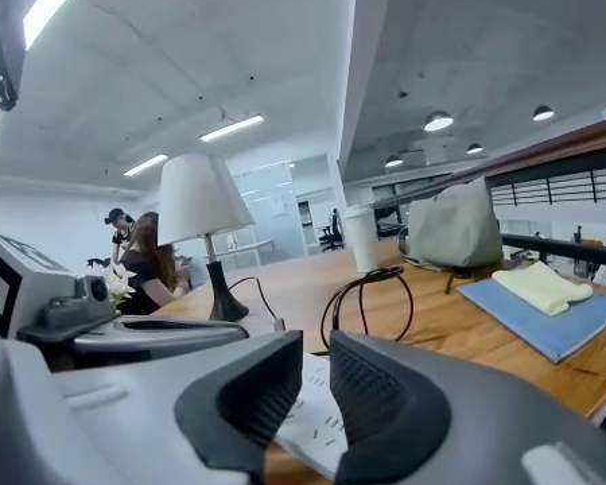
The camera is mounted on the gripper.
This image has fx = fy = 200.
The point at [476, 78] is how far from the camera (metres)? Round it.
2.5 m
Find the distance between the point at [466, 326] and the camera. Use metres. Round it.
0.2 m
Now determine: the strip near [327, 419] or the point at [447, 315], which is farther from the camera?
The point at [447, 315]
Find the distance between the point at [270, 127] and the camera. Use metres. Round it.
4.2 m
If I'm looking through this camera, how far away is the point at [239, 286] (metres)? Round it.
0.7 m
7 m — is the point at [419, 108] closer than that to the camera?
Yes
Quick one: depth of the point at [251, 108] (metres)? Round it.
3.8 m
